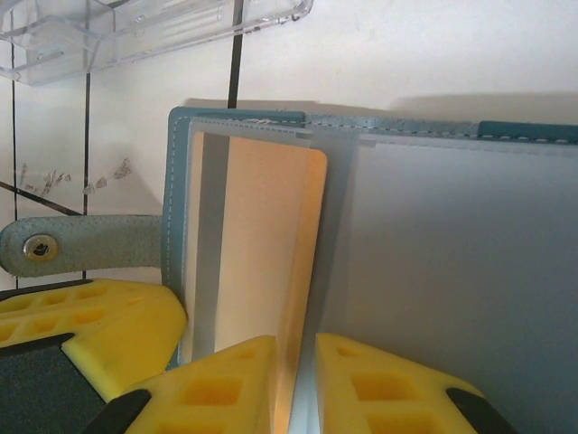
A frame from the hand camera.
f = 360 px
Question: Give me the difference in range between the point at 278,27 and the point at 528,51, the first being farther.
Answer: 3.4cm

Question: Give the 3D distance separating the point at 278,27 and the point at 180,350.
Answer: 11.5cm

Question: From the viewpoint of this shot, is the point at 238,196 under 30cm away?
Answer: Yes

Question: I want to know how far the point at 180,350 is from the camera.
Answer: 13.2cm

